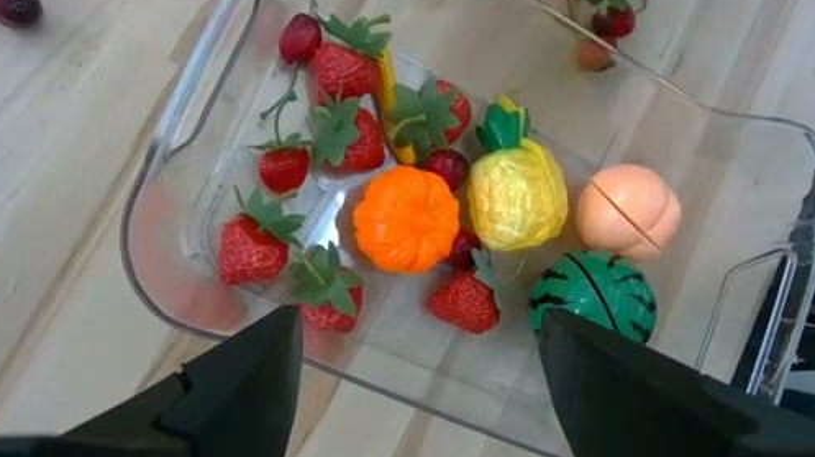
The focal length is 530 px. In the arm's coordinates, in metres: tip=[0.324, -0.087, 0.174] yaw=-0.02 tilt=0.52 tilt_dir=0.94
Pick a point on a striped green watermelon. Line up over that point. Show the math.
Striped green watermelon: pixel (594, 285)
Spot straight below the gripper: (292, 297)
Gap right in the picture ≈ 0.133 m
Gap up in the picture ≈ 0.007 m
Picture right, in the arm's axes = (cos(yaw), sin(yaw)) = (cos(-0.02), sin(-0.02)) = (1.000, -0.020)
Picture up, in the arm's axes = (-sin(yaw), cos(yaw)) = (0.020, 1.000)
Move = gap right × picture right + gap up × picture up = 0.133 × (1.000, -0.020) + 0.007 × (0.020, 1.000) = (0.133, 0.004) m
Target = tip + move = (0.324, -0.087) + (0.133, 0.004) = (0.457, -0.083) m
Distance to move = √(0.133² + 0.004²) = 0.133 m
Lined up already (within 0.02 m)? 0.133 ≥ 0.02, so no
